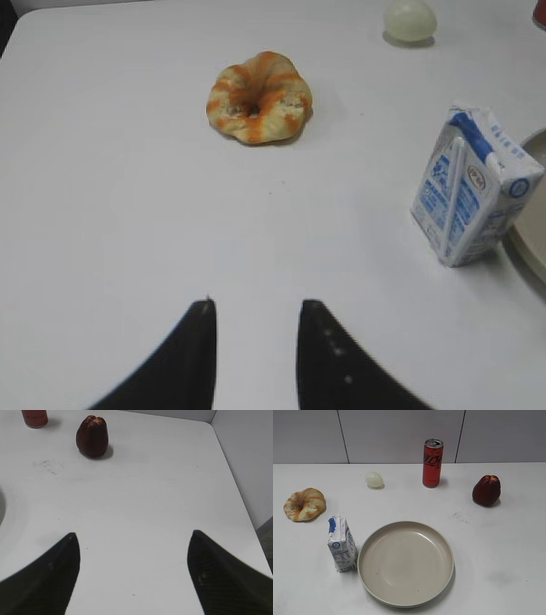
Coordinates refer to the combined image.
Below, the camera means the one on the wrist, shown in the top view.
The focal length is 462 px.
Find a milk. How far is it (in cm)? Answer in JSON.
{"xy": [473, 186], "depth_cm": 29.3}
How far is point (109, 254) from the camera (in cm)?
36.7
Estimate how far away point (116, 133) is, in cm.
45.2
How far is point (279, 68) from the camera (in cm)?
44.7
